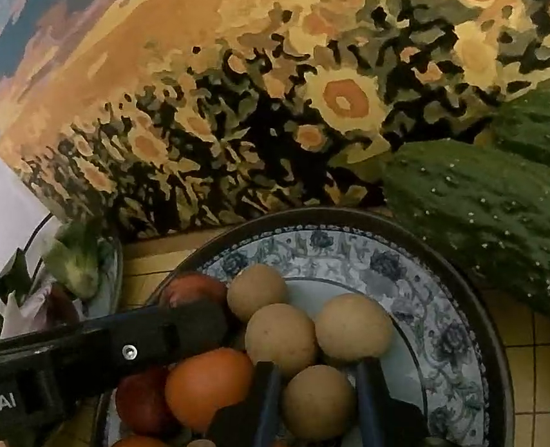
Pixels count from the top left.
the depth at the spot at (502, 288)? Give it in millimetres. 84 millimetres.
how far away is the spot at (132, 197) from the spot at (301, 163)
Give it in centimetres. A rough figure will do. I'd say 12 centimetres.
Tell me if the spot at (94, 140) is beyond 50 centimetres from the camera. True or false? false
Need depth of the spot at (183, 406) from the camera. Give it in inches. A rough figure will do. Close to 5 inches.
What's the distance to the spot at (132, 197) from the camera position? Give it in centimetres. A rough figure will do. Its depth is about 24 centimetres.
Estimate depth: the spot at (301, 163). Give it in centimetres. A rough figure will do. That's 18 centimetres.
